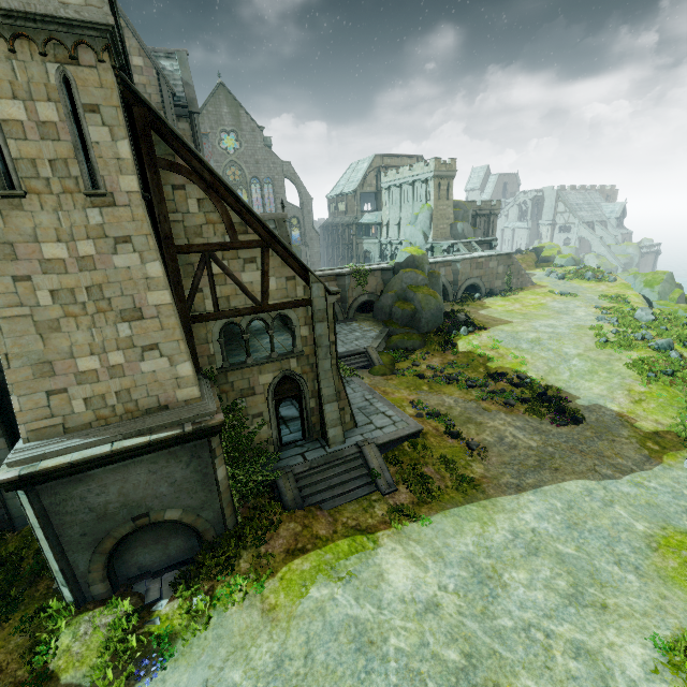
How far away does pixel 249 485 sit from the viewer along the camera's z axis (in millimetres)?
13188

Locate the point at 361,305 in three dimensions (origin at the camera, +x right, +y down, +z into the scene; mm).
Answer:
(1948, -4191, 37781)

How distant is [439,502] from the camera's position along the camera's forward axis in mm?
13492

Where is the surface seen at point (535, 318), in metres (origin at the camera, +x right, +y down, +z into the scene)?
(17.87, -2.35, 32.03)

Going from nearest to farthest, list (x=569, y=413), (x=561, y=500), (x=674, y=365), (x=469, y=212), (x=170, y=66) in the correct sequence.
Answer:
(x=561, y=500) < (x=569, y=413) < (x=674, y=365) < (x=170, y=66) < (x=469, y=212)

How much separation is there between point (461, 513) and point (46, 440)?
43.9 feet

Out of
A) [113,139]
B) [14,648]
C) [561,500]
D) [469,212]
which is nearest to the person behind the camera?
[113,139]

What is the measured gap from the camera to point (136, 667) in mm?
8805

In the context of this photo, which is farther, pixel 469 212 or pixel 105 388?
pixel 469 212

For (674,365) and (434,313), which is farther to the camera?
(434,313)

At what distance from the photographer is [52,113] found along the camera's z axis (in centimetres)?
771

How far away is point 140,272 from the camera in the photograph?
30.1ft

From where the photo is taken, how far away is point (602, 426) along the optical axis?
17625 mm

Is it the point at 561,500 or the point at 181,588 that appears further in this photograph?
the point at 561,500

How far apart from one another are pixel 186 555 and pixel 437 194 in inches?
1969

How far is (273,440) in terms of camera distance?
1496 centimetres

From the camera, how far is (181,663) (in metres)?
8.80

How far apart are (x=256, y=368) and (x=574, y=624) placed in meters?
12.5

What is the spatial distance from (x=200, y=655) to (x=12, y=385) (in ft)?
27.4

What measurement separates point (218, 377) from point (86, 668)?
8.45 m

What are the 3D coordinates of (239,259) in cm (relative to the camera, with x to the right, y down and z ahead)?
(-374, -304, 1239)

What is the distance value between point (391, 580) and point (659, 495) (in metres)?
11.2

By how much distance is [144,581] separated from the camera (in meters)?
11.1
